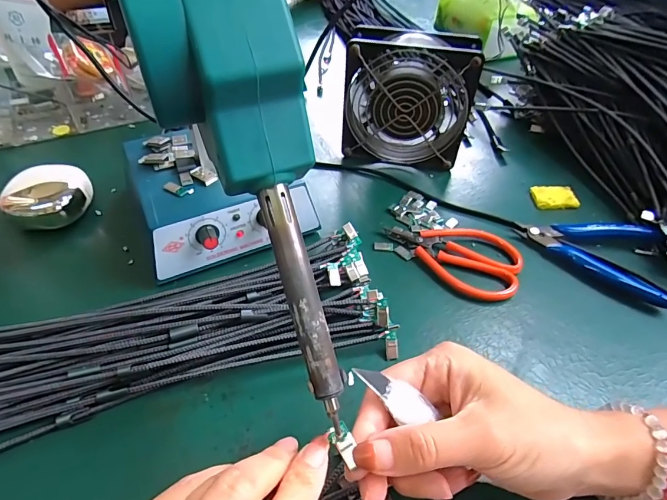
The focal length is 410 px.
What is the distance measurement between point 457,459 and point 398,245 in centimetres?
20.3

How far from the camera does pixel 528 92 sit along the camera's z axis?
1.582 feet

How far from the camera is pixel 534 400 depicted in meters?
0.190

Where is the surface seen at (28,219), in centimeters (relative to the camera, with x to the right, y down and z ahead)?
(-25.5, -2.5, 34.2)

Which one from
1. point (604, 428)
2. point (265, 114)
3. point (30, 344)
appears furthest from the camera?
point (30, 344)

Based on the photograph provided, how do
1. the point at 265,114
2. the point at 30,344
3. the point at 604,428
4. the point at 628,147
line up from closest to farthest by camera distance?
the point at 265,114
the point at 604,428
the point at 30,344
the point at 628,147

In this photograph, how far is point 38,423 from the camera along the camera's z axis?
0.240 m

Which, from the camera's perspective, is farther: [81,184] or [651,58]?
[651,58]

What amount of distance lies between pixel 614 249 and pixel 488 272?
0.125 metres

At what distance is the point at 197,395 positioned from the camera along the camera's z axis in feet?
0.846

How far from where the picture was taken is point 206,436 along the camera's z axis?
9.55 inches

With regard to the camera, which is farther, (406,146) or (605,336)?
(406,146)

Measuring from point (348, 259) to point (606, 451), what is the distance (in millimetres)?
191

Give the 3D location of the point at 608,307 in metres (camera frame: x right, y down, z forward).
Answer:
(0.208, 0.044, 0.310)

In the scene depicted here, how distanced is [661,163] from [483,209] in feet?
0.511

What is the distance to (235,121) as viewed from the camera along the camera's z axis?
146 mm

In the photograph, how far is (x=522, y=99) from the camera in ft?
1.617

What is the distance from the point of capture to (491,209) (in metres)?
0.391

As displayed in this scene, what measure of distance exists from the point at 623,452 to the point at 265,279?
22.8 cm

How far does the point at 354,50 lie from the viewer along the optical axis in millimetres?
359

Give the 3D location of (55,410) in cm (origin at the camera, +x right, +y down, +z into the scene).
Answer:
(-16.4, 9.5, 24.1)

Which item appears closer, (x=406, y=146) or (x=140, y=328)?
(x=140, y=328)

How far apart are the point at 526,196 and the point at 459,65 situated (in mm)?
144
